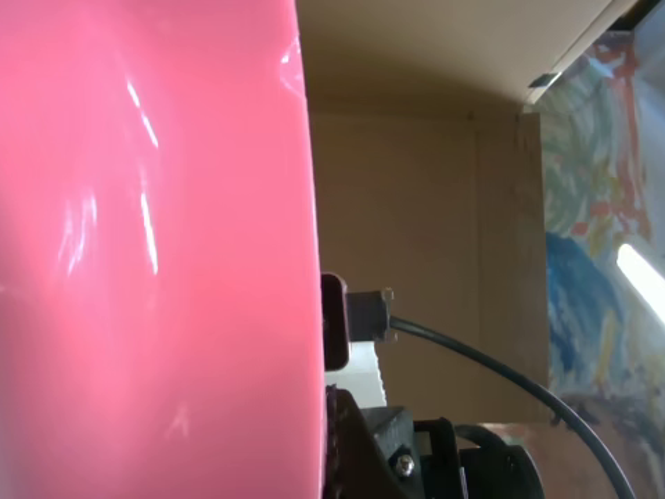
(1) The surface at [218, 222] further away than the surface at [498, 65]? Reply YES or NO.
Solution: NO
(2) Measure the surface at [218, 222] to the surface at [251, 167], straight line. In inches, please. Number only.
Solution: 0.4
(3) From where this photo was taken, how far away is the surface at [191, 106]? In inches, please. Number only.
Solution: 2.6
